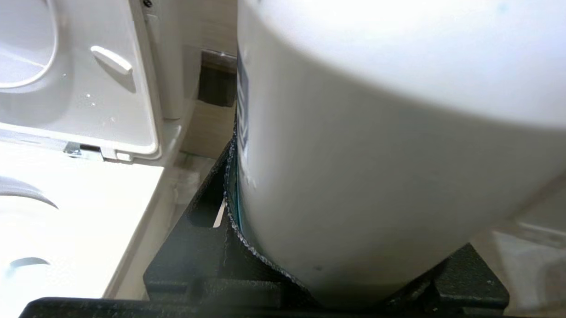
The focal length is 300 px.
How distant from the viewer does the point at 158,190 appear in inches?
18.94

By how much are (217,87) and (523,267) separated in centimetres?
71.0

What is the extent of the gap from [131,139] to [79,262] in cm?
18.1

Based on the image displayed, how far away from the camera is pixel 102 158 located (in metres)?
0.456

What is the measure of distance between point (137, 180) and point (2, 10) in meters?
0.254

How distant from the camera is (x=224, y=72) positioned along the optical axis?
26.16 inches

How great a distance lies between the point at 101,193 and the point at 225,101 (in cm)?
36.7

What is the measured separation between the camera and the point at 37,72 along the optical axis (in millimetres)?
351

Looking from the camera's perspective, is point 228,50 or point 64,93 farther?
point 228,50

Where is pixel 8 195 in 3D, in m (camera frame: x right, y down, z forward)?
(-0.415, 0.055, 0.441)

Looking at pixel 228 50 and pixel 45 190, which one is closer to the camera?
pixel 45 190

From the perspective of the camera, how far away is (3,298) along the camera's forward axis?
1.534 feet

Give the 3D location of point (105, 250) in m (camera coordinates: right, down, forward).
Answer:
(-0.249, 0.128, 0.409)

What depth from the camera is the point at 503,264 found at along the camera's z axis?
1.745ft

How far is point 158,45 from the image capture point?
0.375 metres

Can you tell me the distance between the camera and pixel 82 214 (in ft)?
1.390

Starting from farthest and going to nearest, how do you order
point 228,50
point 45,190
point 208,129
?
point 208,129
point 228,50
point 45,190
